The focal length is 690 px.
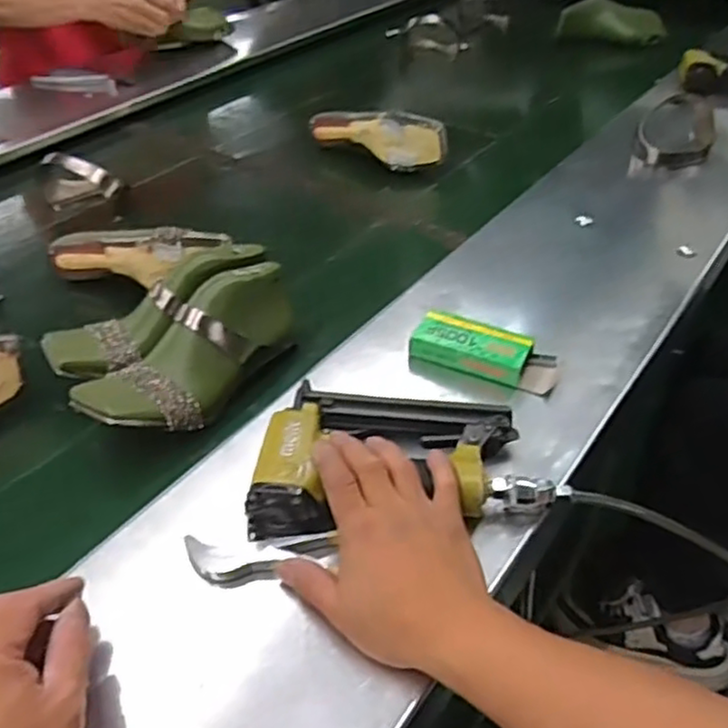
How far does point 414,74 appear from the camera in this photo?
1.57 metres

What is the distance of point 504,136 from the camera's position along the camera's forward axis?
200.8 cm

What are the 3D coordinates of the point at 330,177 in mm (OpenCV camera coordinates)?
(-53, -298, 1104)

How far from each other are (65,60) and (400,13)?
69.2 cm

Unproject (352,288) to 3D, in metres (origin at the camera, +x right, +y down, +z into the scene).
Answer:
(-0.013, -0.084, 0.765)

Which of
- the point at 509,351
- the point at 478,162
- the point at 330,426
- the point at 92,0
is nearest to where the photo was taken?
the point at 330,426

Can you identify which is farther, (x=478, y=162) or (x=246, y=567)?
(x=478, y=162)

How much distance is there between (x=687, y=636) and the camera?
108.0 centimetres

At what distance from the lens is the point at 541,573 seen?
935 millimetres

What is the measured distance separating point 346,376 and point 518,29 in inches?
61.82

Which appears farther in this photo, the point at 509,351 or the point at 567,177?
the point at 567,177

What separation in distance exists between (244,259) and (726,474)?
64.0 centimetres

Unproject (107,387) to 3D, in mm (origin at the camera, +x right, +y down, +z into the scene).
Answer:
(-224, 21, 603)

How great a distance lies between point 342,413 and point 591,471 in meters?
0.49

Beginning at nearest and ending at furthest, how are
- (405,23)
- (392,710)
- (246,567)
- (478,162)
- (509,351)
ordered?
(392,710), (246,567), (509,351), (405,23), (478,162)

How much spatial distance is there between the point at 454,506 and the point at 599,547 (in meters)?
0.75

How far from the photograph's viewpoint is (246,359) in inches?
26.15

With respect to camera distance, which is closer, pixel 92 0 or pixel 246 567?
pixel 246 567

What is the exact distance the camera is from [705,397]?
0.86m

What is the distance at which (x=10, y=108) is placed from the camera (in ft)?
4.84

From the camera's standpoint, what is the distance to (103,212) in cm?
94.2

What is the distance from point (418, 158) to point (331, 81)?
0.57 m

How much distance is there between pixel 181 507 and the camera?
530 millimetres
